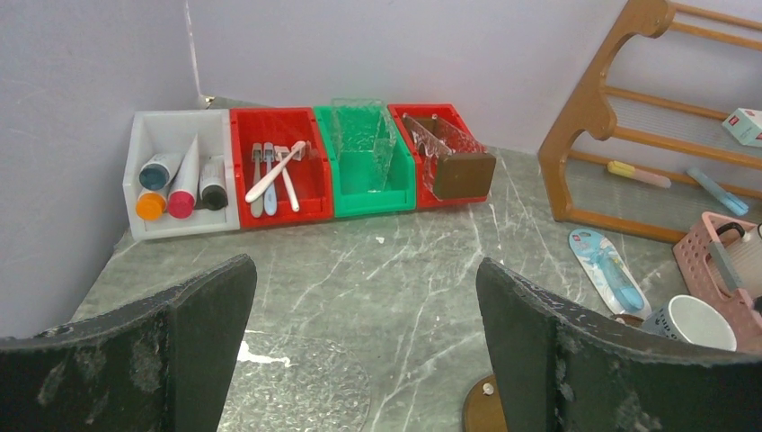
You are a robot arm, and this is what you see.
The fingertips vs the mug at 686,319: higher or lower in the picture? In the picture, the fingertips appear higher than the mug at 686,319.
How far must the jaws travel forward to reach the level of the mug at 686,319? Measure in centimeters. Approximately 10.1 centimeters.
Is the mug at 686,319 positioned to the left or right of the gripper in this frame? The answer is right.
